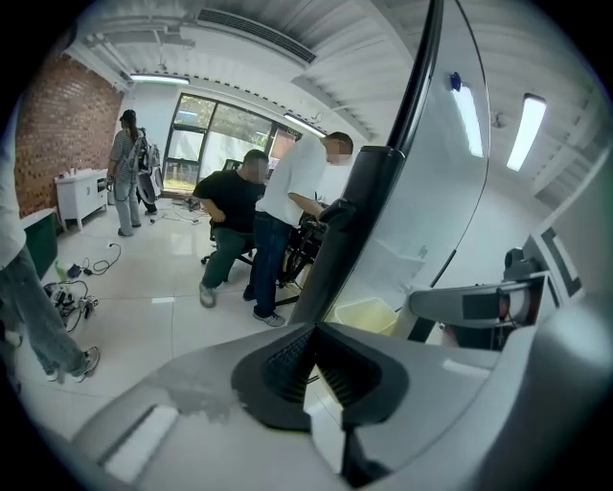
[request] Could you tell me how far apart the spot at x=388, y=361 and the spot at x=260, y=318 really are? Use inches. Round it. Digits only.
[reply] 57
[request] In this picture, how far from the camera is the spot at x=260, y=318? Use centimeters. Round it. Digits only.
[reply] 124
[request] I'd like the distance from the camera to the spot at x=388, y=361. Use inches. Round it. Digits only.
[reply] 2
